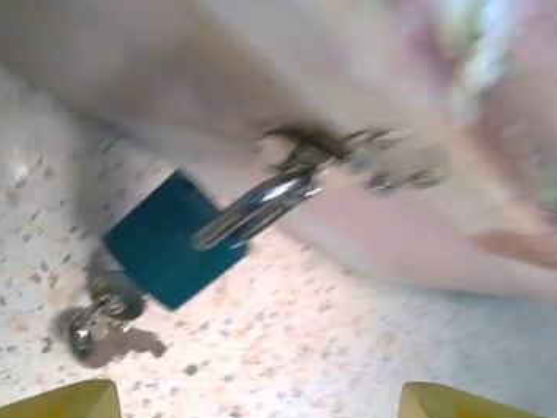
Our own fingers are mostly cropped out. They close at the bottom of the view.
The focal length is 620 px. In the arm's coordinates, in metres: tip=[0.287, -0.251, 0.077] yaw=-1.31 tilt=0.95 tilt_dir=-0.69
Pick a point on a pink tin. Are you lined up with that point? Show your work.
Pink tin: at (456, 46)
Spot straight below the gripper: (32, 342)
Gap right in the picture ≈ 0.031 m
Gap up in the picture ≈ 0.058 m
Picture right, in the arm's axes = (cos(yaw), sin(yaw)) = (cos(-1.31), sin(-1.31)) = (0.258, -0.966)
Picture up, in the arm's axes = (-sin(yaw), cos(yaw)) = (0.966, 0.258)
Move = gap right × picture right + gap up × picture up = 0.031 × (0.258, -0.966) + 0.058 × (0.966, 0.258) = (0.064, -0.015) m
Goal = tip + move = (0.287, -0.251) + (0.064, -0.015) = (0.351, -0.266) m
Length of the move = √(0.064² + (-0.015)²) = 0.066 m
Lined up (within 0.02 m)? 0.066 ≥ 0.02, so no
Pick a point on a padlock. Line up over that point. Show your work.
Padlock: at (174, 257)
Spot straight below the gripper: (32, 342)
Gap right in the picture ≈ 0.015 m
Gap up in the picture ≈ 0.020 m
Picture right, in the arm's axes = (cos(yaw), sin(yaw)) = (cos(-1.31), sin(-1.31)) = (0.258, -0.966)
Picture up, in the arm's axes = (-sin(yaw), cos(yaw)) = (0.966, 0.258)
Move = gap right × picture right + gap up × picture up = 0.015 × (0.258, -0.966) + 0.020 × (0.966, 0.258) = (0.023, -0.009) m
Goal = tip + move = (0.287, -0.251) + (0.023, -0.009) = (0.310, -0.260) m
Length of the move = √(0.023² + (-0.009)²) = 0.025 m
Lined up already (within 0.02 m)? 0.025 ≥ 0.02, so no
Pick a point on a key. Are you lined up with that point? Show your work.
Key: at (108, 323)
Spot straight below the gripper: (32, 342)
Gap right in the picture ≈ 0.020 m
Gap up in the picture ≈ 0.001 m
Picture right, in the arm's axes = (cos(yaw), sin(yaw)) = (cos(-1.31), sin(-1.31)) = (0.258, -0.966)
Picture up, in the arm's axes = (-sin(yaw), cos(yaw)) = (0.966, 0.258)
Move = gap right × picture right + gap up × picture up = 0.020 × (0.258, -0.966) + 0.001 × (0.966, 0.258) = (0.006, -0.019) m
Goal = tip + move = (0.287, -0.251) + (0.006, -0.019) = (0.293, -0.270) m
Length of the move = √(0.006² + (-0.019)²) = 0.01992 m
Lined up (within 0.02 m)? 0.01992 < 0.02, so yes
